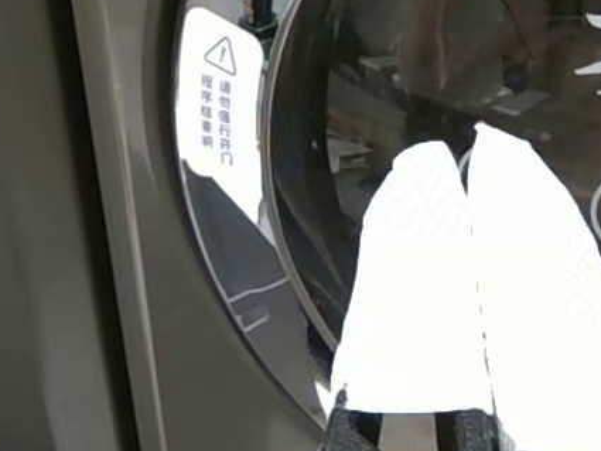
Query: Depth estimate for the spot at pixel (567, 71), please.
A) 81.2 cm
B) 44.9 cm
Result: B
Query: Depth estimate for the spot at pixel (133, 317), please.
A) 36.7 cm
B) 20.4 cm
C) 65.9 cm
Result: C
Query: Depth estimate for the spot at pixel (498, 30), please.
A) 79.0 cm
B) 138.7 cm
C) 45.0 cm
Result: C
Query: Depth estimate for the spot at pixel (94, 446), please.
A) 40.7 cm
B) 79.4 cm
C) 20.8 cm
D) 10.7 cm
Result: B
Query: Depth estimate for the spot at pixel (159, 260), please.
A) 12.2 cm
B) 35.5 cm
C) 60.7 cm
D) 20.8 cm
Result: C
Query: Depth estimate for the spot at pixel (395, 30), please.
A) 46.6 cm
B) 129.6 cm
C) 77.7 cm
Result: A
